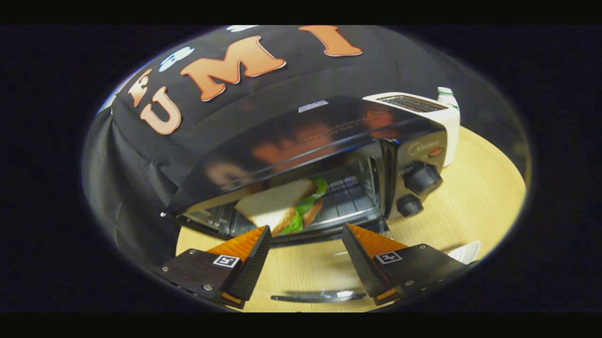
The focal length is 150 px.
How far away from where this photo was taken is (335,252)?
230 mm

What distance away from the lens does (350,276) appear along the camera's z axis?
18.4cm

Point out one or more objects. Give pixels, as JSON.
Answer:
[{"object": "open toaster oven", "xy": [328, 154]}]

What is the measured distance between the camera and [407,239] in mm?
184

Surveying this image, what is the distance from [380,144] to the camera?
10.1cm

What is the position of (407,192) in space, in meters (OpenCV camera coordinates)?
(0.110, 0.022, 0.139)

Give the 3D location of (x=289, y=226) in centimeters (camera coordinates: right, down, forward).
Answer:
(-1.9, 7.6, 18.5)

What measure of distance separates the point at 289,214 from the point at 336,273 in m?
0.145

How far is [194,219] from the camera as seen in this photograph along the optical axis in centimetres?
20.4

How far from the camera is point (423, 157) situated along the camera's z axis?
0.097 metres

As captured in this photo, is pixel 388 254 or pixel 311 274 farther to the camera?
pixel 311 274

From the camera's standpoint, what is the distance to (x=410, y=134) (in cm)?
8.6

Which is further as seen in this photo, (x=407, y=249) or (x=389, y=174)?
(x=389, y=174)

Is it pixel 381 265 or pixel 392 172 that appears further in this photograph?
pixel 392 172

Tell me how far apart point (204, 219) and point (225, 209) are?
6.9 cm

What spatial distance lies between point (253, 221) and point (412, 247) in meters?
0.203

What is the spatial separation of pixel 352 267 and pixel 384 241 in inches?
5.86

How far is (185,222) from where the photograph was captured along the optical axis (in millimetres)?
187
